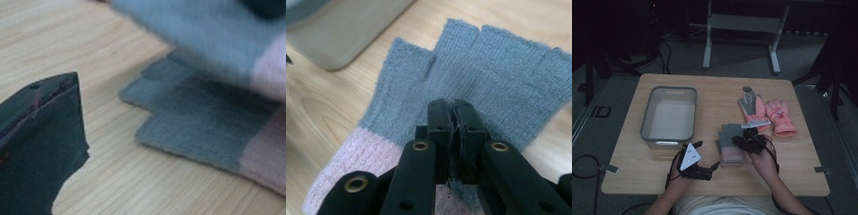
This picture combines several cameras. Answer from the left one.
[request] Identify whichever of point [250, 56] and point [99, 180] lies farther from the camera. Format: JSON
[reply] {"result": "point [99, 180]"}
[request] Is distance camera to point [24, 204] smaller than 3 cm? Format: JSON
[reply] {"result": false}
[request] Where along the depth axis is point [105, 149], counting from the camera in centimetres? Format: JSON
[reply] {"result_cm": 20.9}
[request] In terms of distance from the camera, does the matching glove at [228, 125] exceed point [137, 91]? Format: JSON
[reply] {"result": false}
